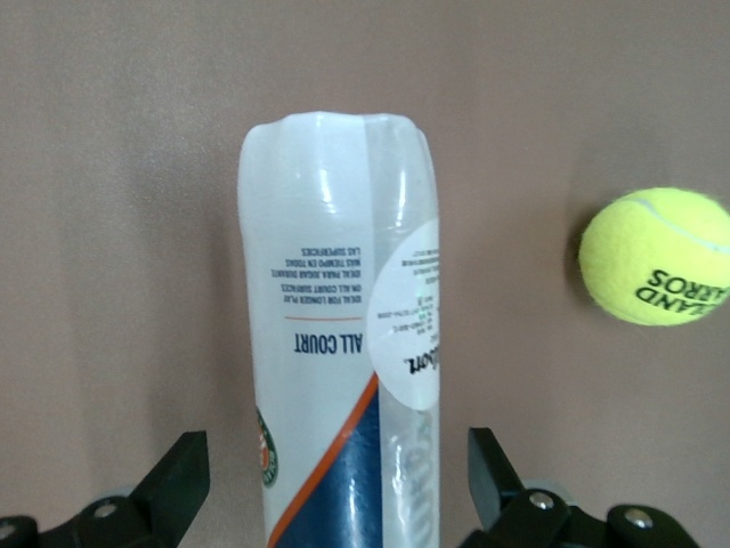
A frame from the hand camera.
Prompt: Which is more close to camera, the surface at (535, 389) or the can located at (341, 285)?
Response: can located at (341, 285)

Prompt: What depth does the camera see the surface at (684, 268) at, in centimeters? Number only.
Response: 19.4

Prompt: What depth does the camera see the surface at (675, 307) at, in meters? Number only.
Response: 0.203

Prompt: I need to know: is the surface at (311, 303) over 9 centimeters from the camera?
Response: Yep.

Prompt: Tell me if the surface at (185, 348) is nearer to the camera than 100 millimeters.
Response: Nope.

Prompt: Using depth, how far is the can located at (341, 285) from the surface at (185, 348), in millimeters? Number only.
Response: 99

